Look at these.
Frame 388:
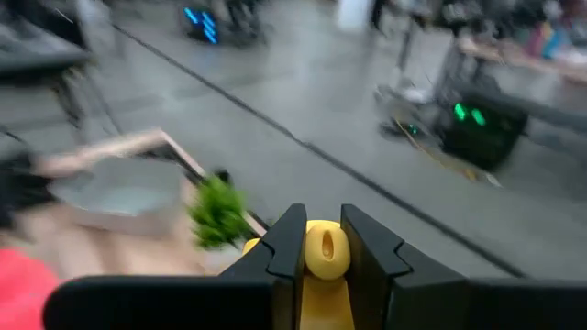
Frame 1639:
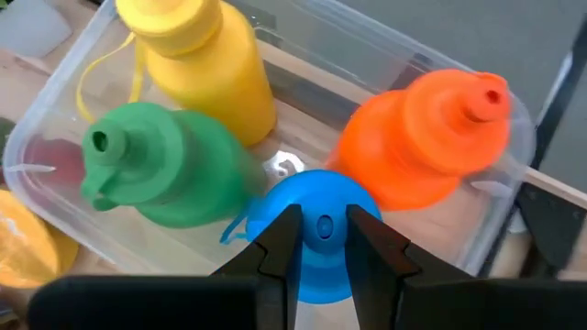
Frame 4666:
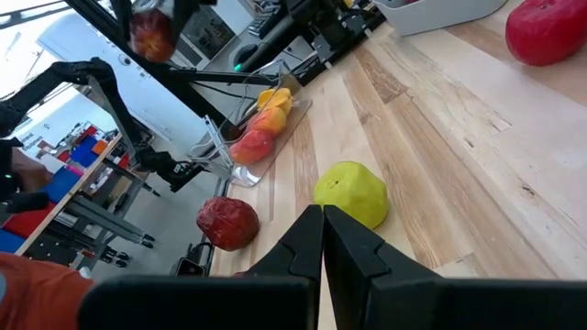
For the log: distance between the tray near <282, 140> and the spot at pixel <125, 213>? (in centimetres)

Around 353 cm, point to point.

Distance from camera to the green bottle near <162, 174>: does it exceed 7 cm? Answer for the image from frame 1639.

yep

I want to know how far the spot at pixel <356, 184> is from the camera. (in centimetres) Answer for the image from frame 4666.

Roughly 28 cm from the viewpoint.

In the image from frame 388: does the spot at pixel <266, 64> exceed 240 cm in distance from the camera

yep

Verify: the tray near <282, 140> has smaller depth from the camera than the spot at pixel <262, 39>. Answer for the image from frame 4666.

yep

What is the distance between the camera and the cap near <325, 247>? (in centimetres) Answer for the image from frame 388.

Somewhere near 9 cm.

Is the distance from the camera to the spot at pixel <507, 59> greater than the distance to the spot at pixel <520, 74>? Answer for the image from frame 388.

nope

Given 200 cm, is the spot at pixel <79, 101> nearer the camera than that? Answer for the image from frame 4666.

nope

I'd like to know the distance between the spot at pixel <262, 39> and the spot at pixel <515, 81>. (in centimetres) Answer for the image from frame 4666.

Roughly 100 cm.

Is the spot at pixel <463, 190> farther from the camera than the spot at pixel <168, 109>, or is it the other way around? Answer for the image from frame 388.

The spot at pixel <168, 109> is further away.

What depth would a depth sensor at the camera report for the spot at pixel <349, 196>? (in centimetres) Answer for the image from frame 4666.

That's 28 cm.

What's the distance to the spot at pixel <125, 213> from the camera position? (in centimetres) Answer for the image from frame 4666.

348 cm, roughly.

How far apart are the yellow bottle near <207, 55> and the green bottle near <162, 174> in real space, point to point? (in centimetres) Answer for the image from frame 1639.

Around 8 cm.

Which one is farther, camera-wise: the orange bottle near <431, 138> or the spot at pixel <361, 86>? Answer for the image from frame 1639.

That's the spot at pixel <361, 86>.

